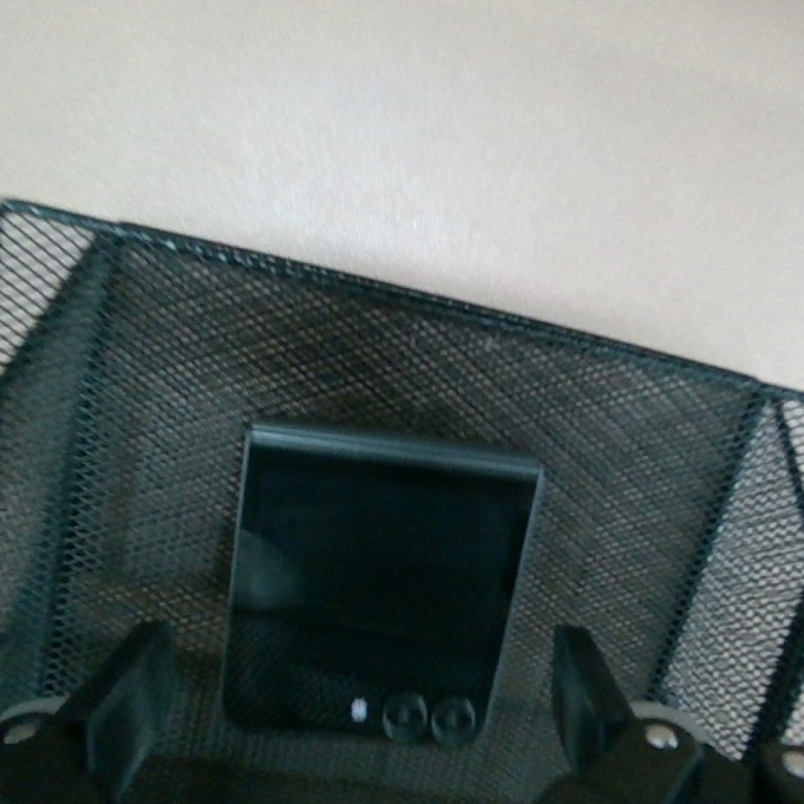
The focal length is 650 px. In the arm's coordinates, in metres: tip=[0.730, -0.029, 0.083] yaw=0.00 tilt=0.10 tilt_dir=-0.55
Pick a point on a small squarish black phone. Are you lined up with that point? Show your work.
Small squarish black phone: at (382, 570)
Spot straight below the gripper: (366, 616)
Gap right in the picture: about 0.005 m
Gap up in the picture: about 0.013 m
Picture right, in the arm's axes = (cos(yaw), sin(yaw)) = (cos(0.00), sin(0.00)) = (1.000, 0.000)
Picture up, in the arm's axes = (-sin(yaw), cos(yaw)) = (0.000, 1.000)
Move = gap right * picture right + gap up * picture up = 0.005 * (1.000, 0.000) + 0.013 * (0.000, 1.000) = (0.005, 0.013) m
Goal = tip + move = (0.730, -0.029) + (0.005, 0.013) = (0.735, -0.016) m
Length of the move = sqrt(0.005^2 + 0.013^2) = 0.014 m
Lined up (within 0.02 m)? 0.014 < 0.02, so yes
